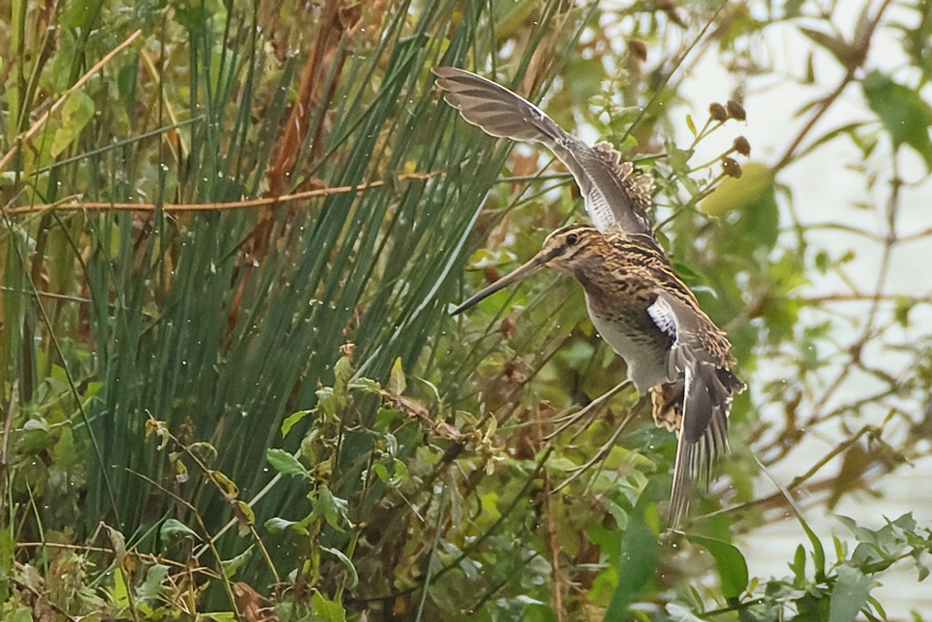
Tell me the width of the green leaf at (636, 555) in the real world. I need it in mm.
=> 20
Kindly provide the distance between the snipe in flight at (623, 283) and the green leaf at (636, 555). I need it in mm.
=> 153
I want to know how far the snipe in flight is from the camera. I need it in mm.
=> 870
